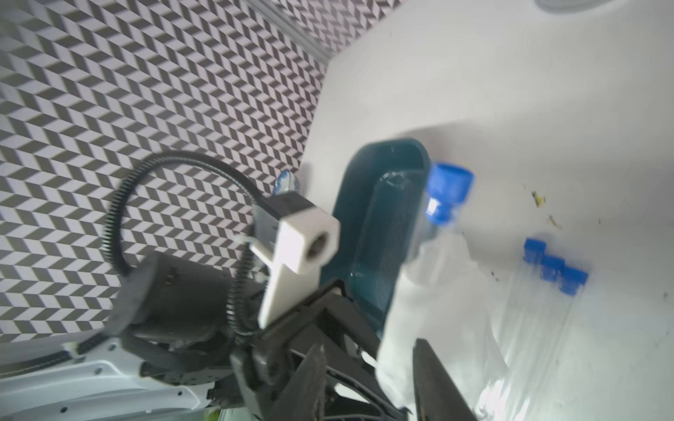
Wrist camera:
Along the depth axis, the spot at column 376, row 97 lies beyond the spot at column 583, row 376 by 29.5cm.
Seen from the camera, the spot at column 520, row 128 lies at a depth of 25.1cm.
Depth comparison of the spot at column 253, row 130 and the spot at column 269, row 227: the farther is the spot at column 253, row 130.
The estimated depth of the spot at column 196, row 401 from the camera is 27.4cm.
Looking through the camera, the spot at column 170, row 177 is about 56.2cm away.
The segment joining the spot at column 376, row 97 and the spot at column 583, row 376 has a length of 46.5cm.
